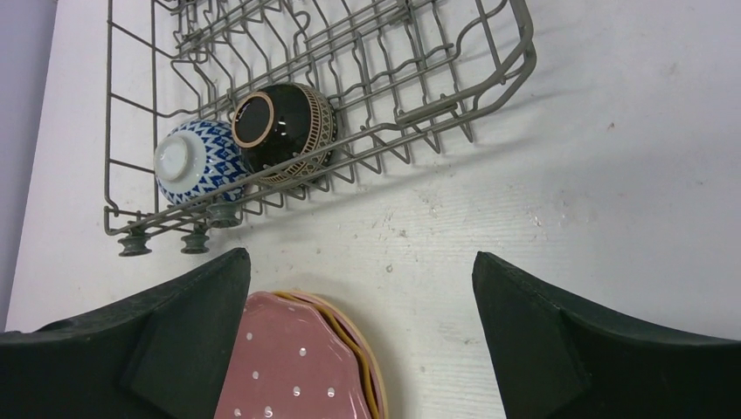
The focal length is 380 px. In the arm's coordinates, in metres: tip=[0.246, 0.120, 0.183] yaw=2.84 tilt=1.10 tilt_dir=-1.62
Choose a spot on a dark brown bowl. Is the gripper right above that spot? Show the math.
Dark brown bowl: at (284, 131)
Going straight down, the gripper lands at: (465, 264)
Offset right in the picture ≈ -0.143 m
Offset up in the picture ≈ 0.119 m
Picture right, in the arm's axes = (cos(yaw), sin(yaw)) = (cos(2.84), sin(2.84)) = (-0.955, 0.297)
Picture up, in the arm's axes = (-sin(yaw), cos(yaw)) = (-0.297, -0.955)
Move = offset right * picture right + offset up * picture up = -0.143 * (-0.955, 0.297) + 0.119 * (-0.297, -0.955) = (0.101, -0.156) m
New position = tip + move = (0.246, 0.120) + (0.101, -0.156) = (0.347, -0.036) m
Length of the move = sqrt(0.101^2 + (-0.156)^2) = 0.186 m
Lined up (within 0.02 m)? 0.186 >= 0.02, so no
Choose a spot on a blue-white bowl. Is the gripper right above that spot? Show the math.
Blue-white bowl: at (197, 161)
Going straight down, the gripper lands at: (465, 264)
Offset right in the picture ≈ -0.257 m
Offset up in the picture ≈ 0.108 m
Picture right, in the arm's axes = (cos(yaw), sin(yaw)) = (cos(2.84), sin(2.84)) = (-0.955, 0.297)
Picture up, in the arm's axes = (-sin(yaw), cos(yaw)) = (-0.297, -0.955)
Move = offset right * picture right + offset up * picture up = -0.257 * (-0.955, 0.297) + 0.108 * (-0.297, -0.955) = (0.213, -0.179) m
New position = tip + move = (0.246, 0.120) + (0.213, -0.179) = (0.459, -0.059) m
Length of the move = sqrt(0.213^2 + (-0.179)^2) = 0.278 m
Lined up (within 0.02 m)? 0.278 >= 0.02, so no
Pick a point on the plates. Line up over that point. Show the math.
Plates: at (297, 358)
Going straight down, the gripper lands at: (465, 264)
Offset right in the picture ≈ -0.133 m
Offset up in the picture ≈ -0.077 m
Picture right, in the arm's axes = (cos(yaw), sin(yaw)) = (cos(2.84), sin(2.84)) = (-0.955, 0.297)
Picture up, in the arm's axes = (-sin(yaw), cos(yaw)) = (-0.297, -0.955)
Move = offset right * picture right + offset up * picture up = -0.133 * (-0.955, 0.297) + (-0.077) * (-0.297, -0.955) = (0.150, 0.034) m
New position = tip + move = (0.246, 0.120) + (0.150, 0.034) = (0.396, 0.154) m
Length of the move = sqrt(0.150^2 + 0.034^2) = 0.154 m
Lined up to begin with (within 0.02 m)? 0.154 >= 0.02, so no
